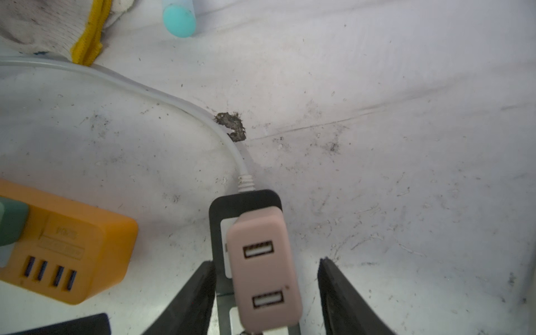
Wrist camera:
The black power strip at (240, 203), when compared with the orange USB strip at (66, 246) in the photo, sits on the right.
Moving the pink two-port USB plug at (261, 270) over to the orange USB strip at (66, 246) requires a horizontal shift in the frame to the left.
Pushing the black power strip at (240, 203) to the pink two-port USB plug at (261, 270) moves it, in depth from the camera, closer
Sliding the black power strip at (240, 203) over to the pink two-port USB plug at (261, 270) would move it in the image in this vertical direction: down.
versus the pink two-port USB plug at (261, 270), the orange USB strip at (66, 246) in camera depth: farther
